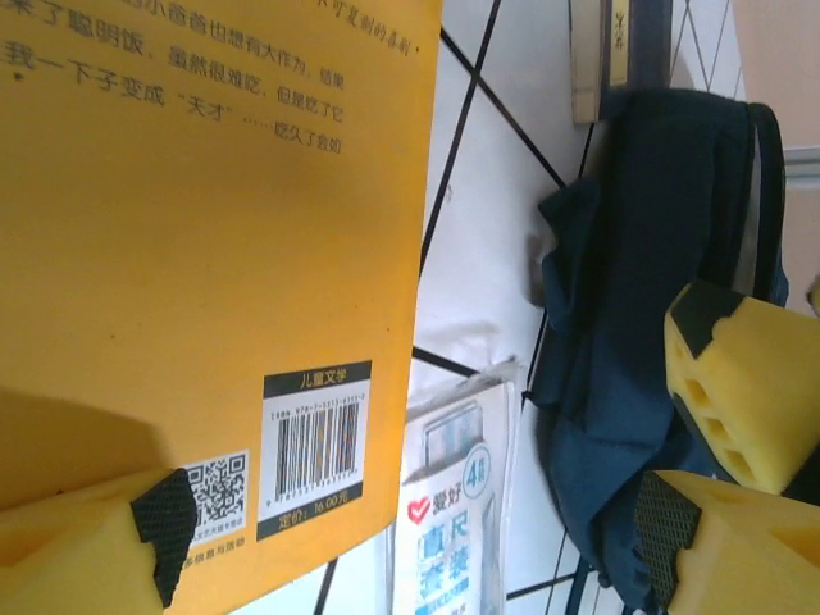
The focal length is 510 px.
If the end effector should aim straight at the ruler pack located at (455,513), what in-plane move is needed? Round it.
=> 2 centimeters to the right and 9 centimeters down, roughly.
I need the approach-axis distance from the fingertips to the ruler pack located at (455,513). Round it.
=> Roughly 8 centimeters.
